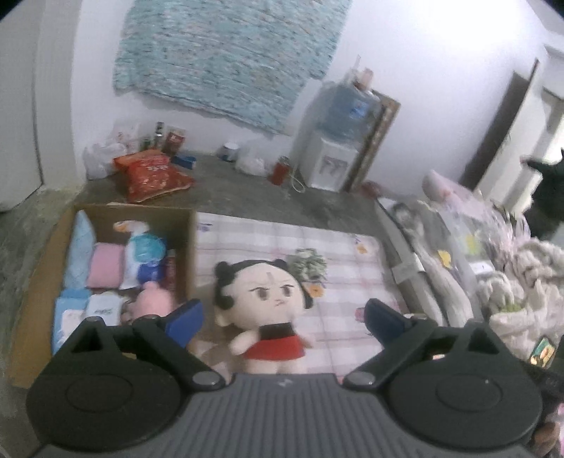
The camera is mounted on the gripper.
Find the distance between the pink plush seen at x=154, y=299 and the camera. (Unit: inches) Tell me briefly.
The pink plush seen at x=154, y=299 sits about 15.3 inches away.
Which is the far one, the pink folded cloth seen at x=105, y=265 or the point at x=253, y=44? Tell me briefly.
The point at x=253, y=44 is more distant.
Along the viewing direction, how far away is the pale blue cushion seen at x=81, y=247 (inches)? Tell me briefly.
Its depth is about 15.8 inches.
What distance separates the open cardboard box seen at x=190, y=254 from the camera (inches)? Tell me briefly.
Looks like 17.0 inches.
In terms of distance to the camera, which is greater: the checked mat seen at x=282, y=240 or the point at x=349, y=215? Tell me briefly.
The point at x=349, y=215 is deeper.
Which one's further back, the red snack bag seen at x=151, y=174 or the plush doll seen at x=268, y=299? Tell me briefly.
It's the red snack bag.
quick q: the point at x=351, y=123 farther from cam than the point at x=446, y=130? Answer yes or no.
No.
